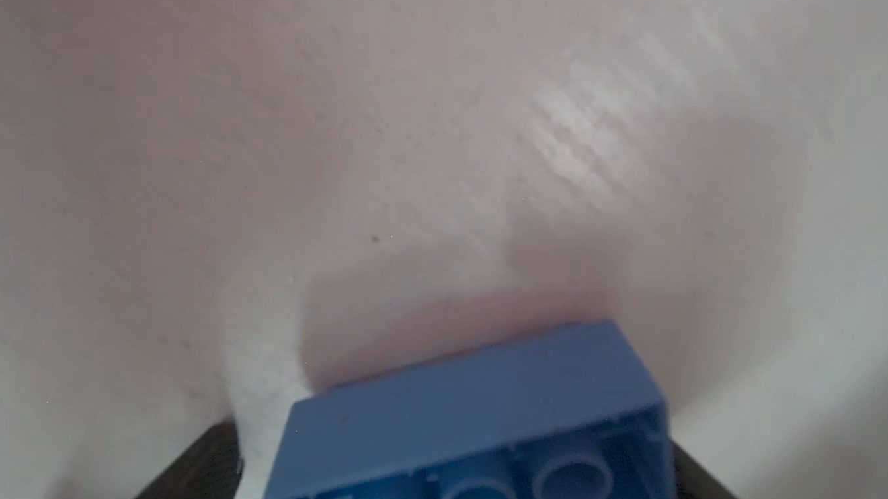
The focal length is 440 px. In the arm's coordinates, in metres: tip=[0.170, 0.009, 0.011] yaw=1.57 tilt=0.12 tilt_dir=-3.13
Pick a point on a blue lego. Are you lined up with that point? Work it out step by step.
Blue lego: at (482, 468)
Spot straight below the gripper: (425, 447)
Gap right in the picture ≈ 0.010 m
Gap up in the picture ≈ 0.016 m (as if seen from straight overhead; perspective puts the point's pixel below the landing spot)
Picture right, in the arm's axes = (cos(yaw), sin(yaw)) = (cos(1.57), sin(1.57)) = (0.001, 1.000)
Picture up, in the arm's axes = (-sin(yaw), cos(yaw)) = (-1.000, 0.001)
Move = gap right * picture right + gap up * picture up = 0.010 * (0.001, 1.000) + 0.016 * (-1.000, 0.001) = (-0.016, 0.010) m
New position = tip + move = (0.170, 0.009) + (-0.016, 0.010) = (0.154, 0.019) m
Length of the move = sqrt((-0.016)^2 + 0.010^2) = 0.019 m
Lined up (within 0.02 m)? 0.019 < 0.02, so yes
